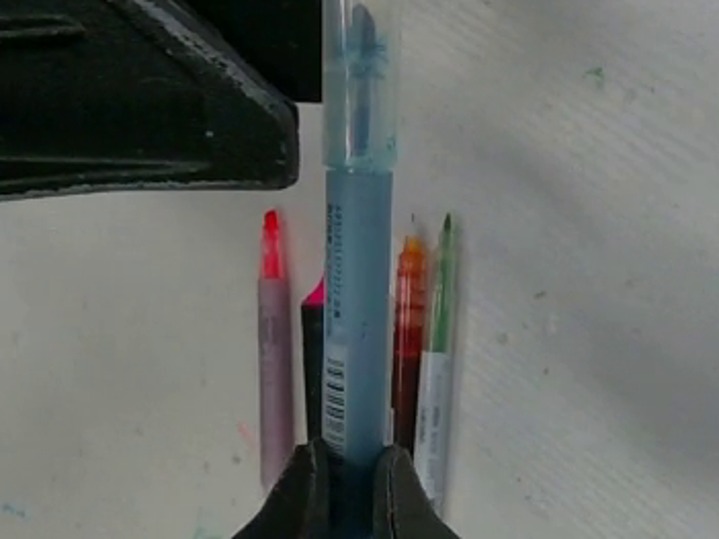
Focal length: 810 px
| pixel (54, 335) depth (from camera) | 35.9 cm |
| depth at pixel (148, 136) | 12.1 cm |
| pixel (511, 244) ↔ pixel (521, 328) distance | 2.7 cm |
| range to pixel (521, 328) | 25.8 cm |
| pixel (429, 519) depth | 10.3 cm |
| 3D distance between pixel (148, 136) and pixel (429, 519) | 6.8 cm |
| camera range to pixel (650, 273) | 24.0 cm |
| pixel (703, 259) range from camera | 23.3 cm |
